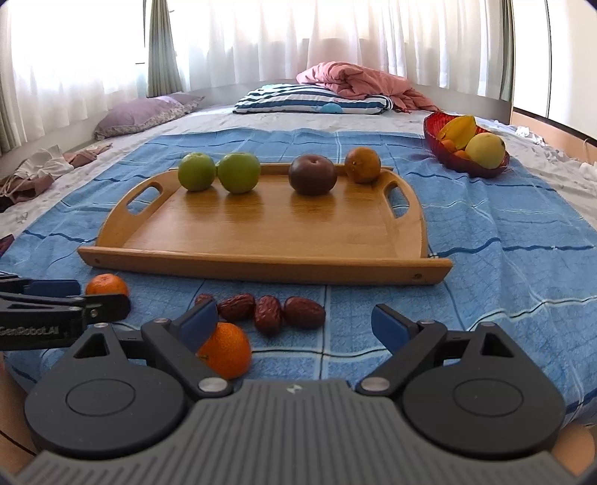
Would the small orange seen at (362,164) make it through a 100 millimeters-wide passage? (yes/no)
yes
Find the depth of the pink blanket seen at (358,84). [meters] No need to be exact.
1.05 meters
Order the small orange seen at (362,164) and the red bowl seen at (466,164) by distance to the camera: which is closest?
the small orange
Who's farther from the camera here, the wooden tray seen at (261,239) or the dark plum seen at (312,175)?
the dark plum
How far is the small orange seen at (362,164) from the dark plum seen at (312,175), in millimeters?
79 millimeters
